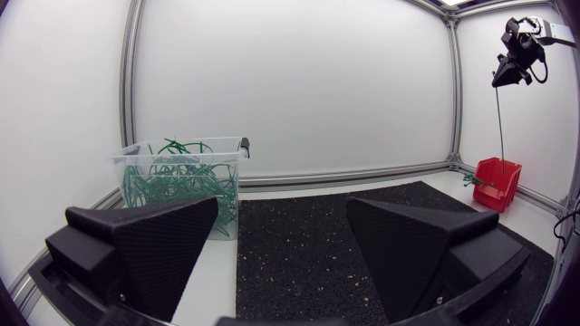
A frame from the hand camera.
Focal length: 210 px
Question: From the spot at pixel [399, 35], how far is the spot at pixel [358, 211]? In cm, please. Just the number.
Answer: 82.3

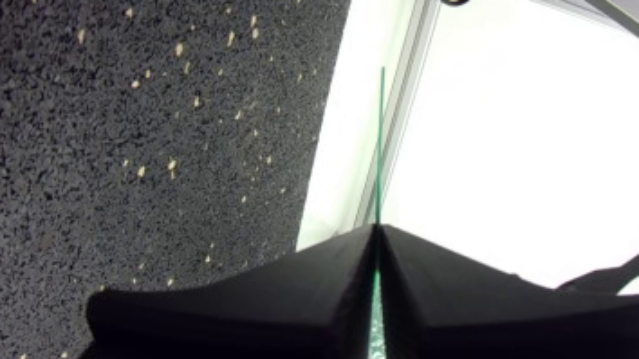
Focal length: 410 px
Question: From the spot at pixel [44, 121], how far is the spot at pixel [367, 190]? In cm, please. Just the number.
Answer: 68.9

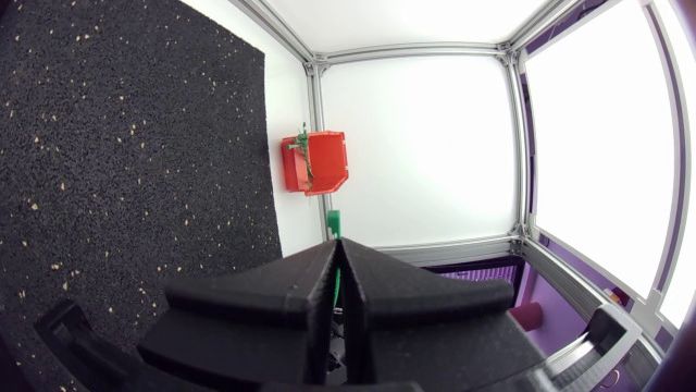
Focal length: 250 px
Question: From the spot at pixel [492, 124], how far is the spot at pixel [473, 64]? In cm, please. Just the number.
Answer: 22.9

